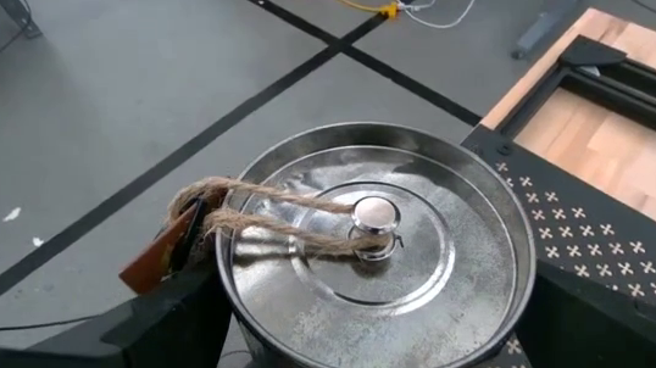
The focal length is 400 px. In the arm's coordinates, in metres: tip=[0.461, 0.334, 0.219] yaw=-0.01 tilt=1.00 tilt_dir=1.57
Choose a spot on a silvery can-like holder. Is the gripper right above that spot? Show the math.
Silvery can-like holder: at (377, 267)
Going straight down, the gripper lands at: (372, 272)
Offset right in the picture ≈ 0.000 m
Offset up in the picture ≈ -0.005 m
Picture right, in the arm's axes = (cos(yaw), sin(yaw)) = (cos(-0.01), sin(-0.01)) = (1.000, -0.010)
Picture up, in the arm's axes = (-sin(yaw), cos(yaw)) = (0.010, 1.000)
Move = offset right * picture right + offset up * picture up = 0.000 * (1.000, -0.010) + (-0.005) * (0.010, 1.000) = (0.000, -0.005) m
Target = tip + move = (0.461, 0.334) + (0.000, -0.005) = (0.461, 0.329) m
Length of the move = sqrt(0.000^2 + (-0.005)^2) = 0.005 m
Lined up (within 0.02 m)? 0.005 < 0.02, so yes
